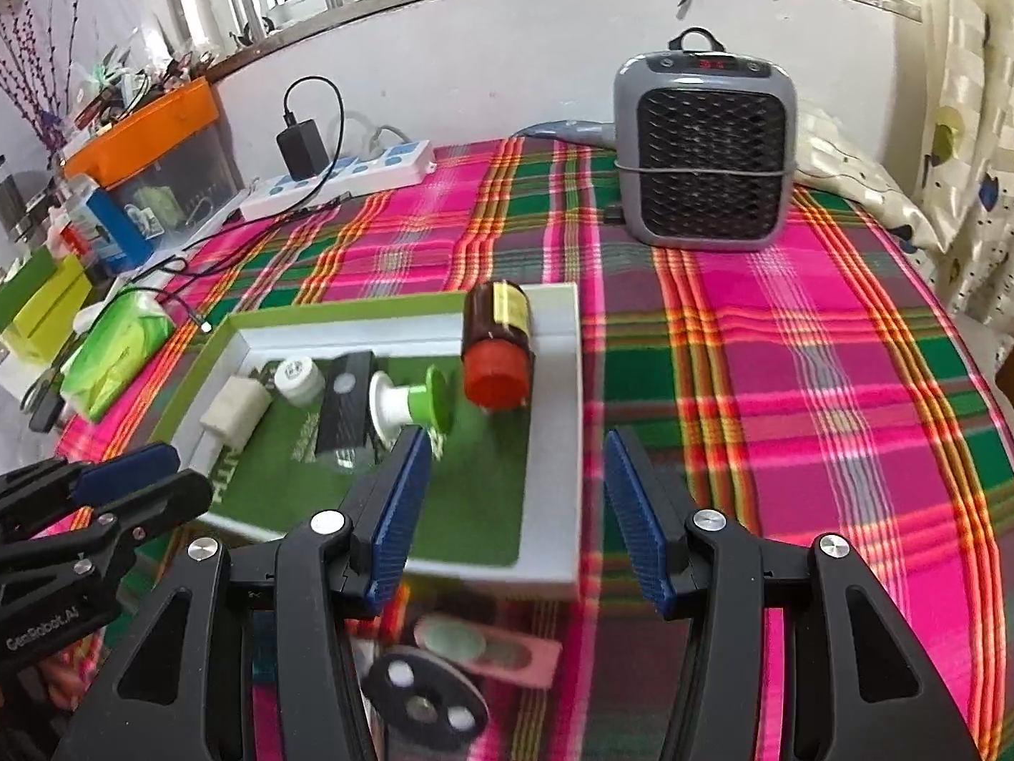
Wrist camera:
Question: how far is the grey fan heater near (705,124) from the red cap near (495,366) in real life
Answer: about 18.2 centimetres

Question: Set the gripper width for the red cap: how wide is it?
Answer: about 2.7 centimetres

